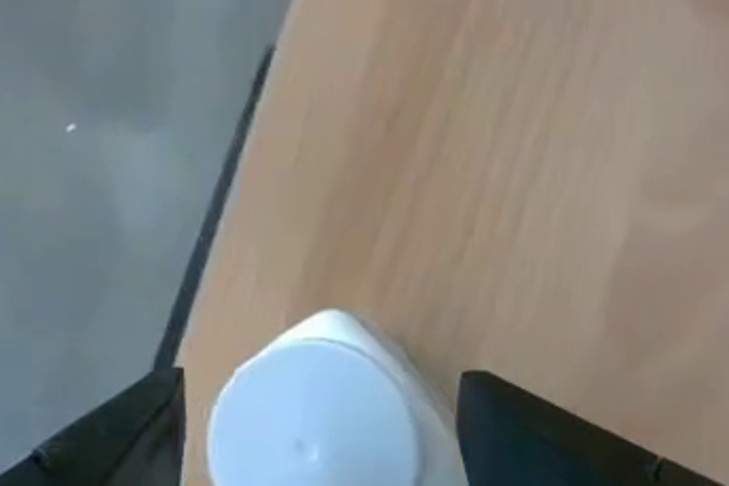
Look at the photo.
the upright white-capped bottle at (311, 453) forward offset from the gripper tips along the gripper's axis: 0.3in
